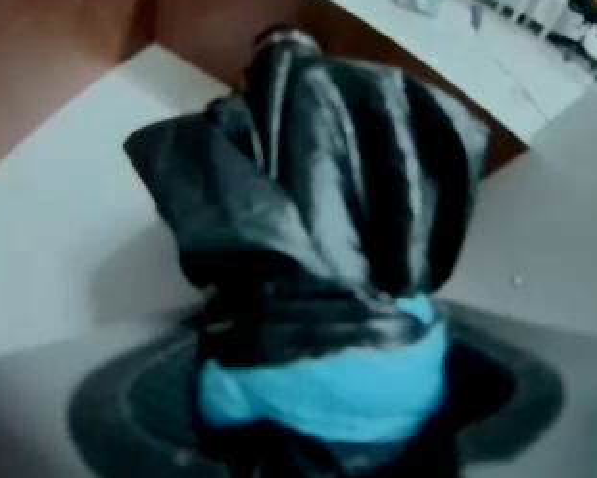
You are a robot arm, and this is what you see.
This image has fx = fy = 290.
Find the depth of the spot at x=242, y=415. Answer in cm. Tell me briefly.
That's 6.7 centimeters.

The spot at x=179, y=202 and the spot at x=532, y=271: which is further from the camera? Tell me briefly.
That would be the spot at x=532, y=271.

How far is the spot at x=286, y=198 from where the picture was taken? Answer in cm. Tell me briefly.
The spot at x=286, y=198 sits about 6.9 centimeters away.

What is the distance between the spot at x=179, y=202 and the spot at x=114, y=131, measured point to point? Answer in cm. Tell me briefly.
About 12.5 centimeters apart.

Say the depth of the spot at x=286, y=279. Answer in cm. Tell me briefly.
It's roughly 6.6 centimeters from the lens.

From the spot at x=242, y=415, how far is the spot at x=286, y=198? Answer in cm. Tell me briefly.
They're about 5.3 centimeters apart.

